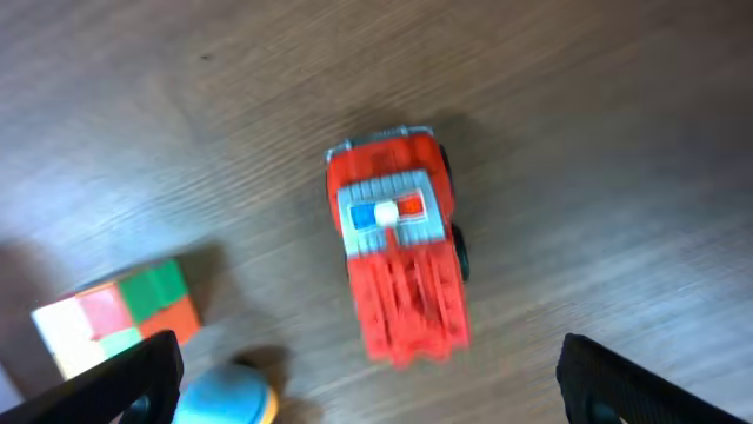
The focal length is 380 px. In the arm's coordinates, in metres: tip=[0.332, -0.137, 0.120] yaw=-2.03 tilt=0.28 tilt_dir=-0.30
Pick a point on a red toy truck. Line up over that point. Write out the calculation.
Red toy truck: at (400, 259)
Spot straight below the gripper: (380, 276)
Offset right in the picture: about 0.009 m
Offset up in the picture: about 0.008 m
Picture right, in the arm's axes = (cos(yaw), sin(yaw)) = (cos(-2.03), sin(-2.03)) = (-0.443, -0.896)
Picture up, in the arm's axes = (-sin(yaw), cos(yaw)) = (0.896, -0.443)
Move = offset right * picture right + offset up * picture up = 0.009 * (-0.443, -0.896) + 0.008 * (0.896, -0.443) = (0.003, -0.012) m
Target = tip + move = (0.332, -0.137) + (0.003, -0.012) = (0.335, -0.149) m
Distance to move = sqrt(0.003^2 + (-0.012)^2) = 0.012 m
Lined up before moving (within 0.02 m)? 0.012 < 0.02, so yes
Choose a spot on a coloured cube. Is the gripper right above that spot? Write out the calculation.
Coloured cube: at (118, 312)
Spot straight below the gripper: (380, 276)
Offset right in the picture: about -0.133 m
Offset up in the picture: about -0.031 m
Picture right, in the arm's axes = (cos(yaw), sin(yaw)) = (cos(-2.03), sin(-2.03)) = (-0.443, -0.896)
Picture up, in the arm's axes = (-sin(yaw), cos(yaw)) = (0.896, -0.443)
Move = offset right * picture right + offset up * picture up = -0.133 * (-0.443, -0.896) + (-0.031) * (0.896, -0.443) = (0.031, 0.133) m
Target = tip + move = (0.332, -0.137) + (0.031, 0.133) = (0.363, -0.004) m
Distance to move = sqrt(0.031^2 + 0.133^2) = 0.137 m
Lined up (within 0.02 m)? 0.137 >= 0.02, so no
